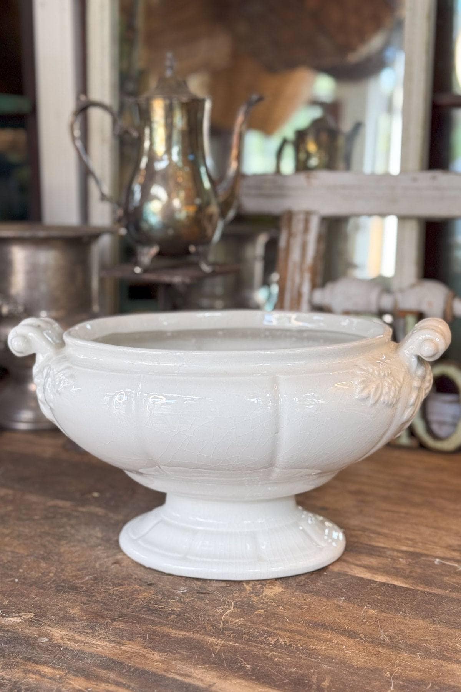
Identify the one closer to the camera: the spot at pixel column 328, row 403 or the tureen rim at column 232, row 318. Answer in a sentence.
Pretty sure it's the spot at pixel column 328, row 403.
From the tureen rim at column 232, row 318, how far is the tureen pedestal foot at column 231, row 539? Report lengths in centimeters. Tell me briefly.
About 21.6 cm.
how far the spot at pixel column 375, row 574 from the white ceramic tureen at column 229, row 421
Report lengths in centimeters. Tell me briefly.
Approximately 18.3 cm.
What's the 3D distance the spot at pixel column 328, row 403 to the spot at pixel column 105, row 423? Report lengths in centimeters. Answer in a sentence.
I get 16.5 cm.
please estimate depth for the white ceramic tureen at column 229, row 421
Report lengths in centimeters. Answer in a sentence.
Its depth is about 87.5 cm.
